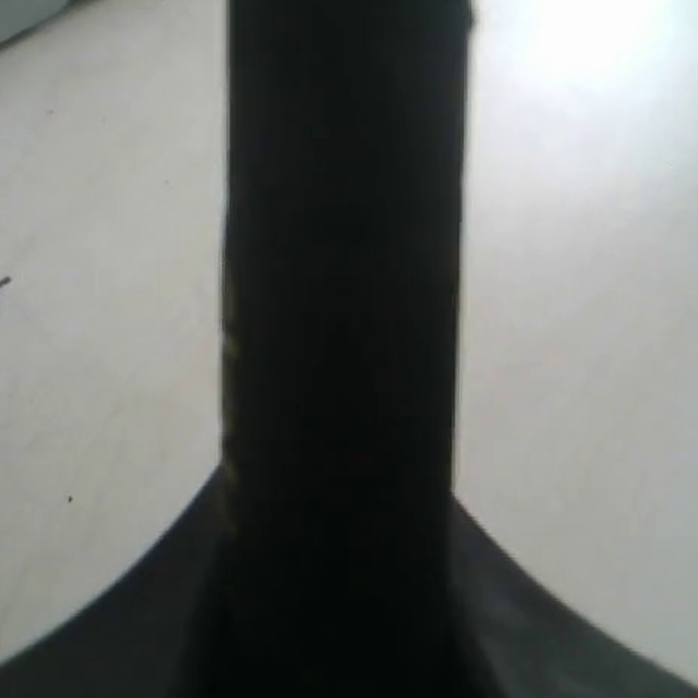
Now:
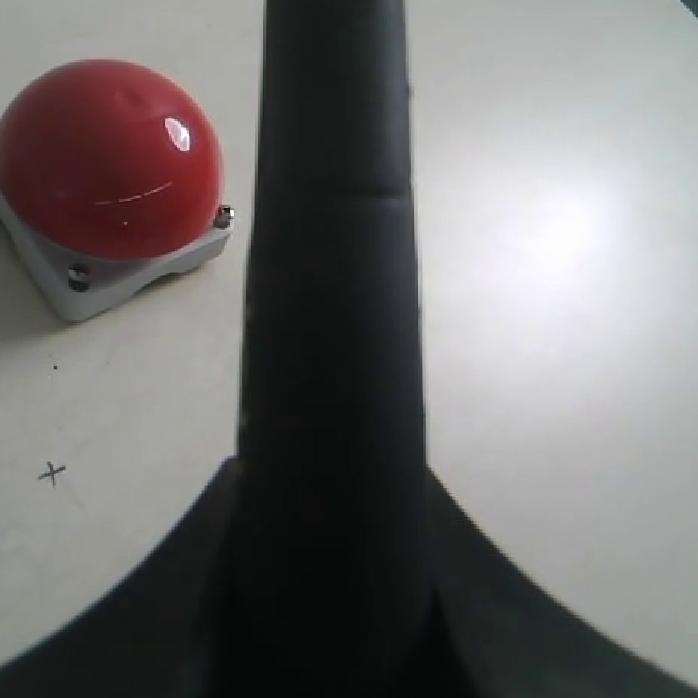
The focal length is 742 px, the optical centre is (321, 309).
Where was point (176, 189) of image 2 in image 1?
out of view
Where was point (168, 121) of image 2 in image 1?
out of view
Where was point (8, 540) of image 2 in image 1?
out of view
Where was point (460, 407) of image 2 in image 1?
[576, 139]
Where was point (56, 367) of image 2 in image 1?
out of view
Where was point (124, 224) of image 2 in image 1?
out of view
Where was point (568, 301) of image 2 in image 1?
out of view
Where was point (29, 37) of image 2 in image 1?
out of view
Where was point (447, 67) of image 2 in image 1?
out of view
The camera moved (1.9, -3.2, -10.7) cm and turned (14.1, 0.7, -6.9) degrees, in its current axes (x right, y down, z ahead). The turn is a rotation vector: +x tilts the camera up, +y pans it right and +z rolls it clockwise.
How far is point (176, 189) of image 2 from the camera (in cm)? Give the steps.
In image 1: out of view, so can't triangulate
Depth by eye ~ 29.0 cm
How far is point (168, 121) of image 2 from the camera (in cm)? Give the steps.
In image 1: out of view, so can't triangulate
Depth by eye ~ 28.9 cm
